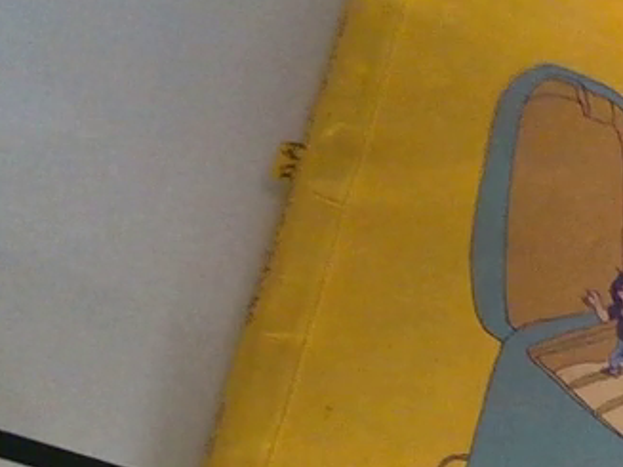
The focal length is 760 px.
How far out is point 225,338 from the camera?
0.420 ft

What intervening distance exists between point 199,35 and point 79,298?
0.05m

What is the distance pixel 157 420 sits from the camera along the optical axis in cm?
12.2

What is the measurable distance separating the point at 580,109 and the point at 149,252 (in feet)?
0.27

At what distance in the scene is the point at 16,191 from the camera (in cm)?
12.3

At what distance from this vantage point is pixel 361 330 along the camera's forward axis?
0.12 meters

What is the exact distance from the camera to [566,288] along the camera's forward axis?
0.13m

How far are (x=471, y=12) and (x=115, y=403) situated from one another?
0.09 m

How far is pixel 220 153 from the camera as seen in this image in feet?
0.44

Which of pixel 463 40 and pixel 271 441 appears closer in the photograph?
pixel 271 441

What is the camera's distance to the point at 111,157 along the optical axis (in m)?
0.13

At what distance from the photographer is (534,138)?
0.14m

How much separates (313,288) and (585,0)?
3.09 inches

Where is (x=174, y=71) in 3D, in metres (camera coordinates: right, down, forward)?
(-0.023, -0.027, 0.134)

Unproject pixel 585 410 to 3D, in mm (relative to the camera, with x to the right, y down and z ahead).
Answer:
(49, 31, 128)

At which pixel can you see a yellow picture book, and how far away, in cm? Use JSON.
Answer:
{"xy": [555, 418], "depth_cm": 12.6}
